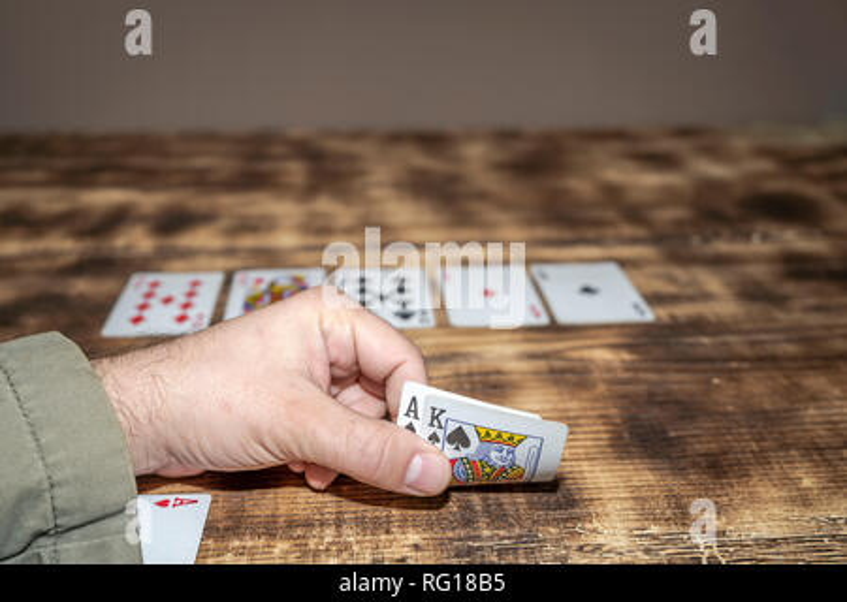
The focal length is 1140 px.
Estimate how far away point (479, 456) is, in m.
0.51
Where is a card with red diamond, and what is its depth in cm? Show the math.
Position in the image: (164, 303)
Edge pixels: (106, 320), (223, 283)
Size in the image = sqrt((223 - 106)**2 + (320 - 283)**2) = 123 px
True size ~ 7.2 cm
Depth = focal length * true size / size in the image = 1140 * 7.2 / 123 = 66.7 cm
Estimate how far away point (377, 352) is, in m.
0.55
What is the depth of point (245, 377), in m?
0.51
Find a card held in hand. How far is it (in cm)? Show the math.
Position in the image: (482, 437)
Edge pixels: (399, 407), (558, 463)
Size in the image = sqrt((558 - 399)**2 + (463 - 407)**2) = 169 px
True size ~ 7.6 cm
Depth = focal length * true size / size in the image = 1140 * 7.6 / 169 = 51.3 cm
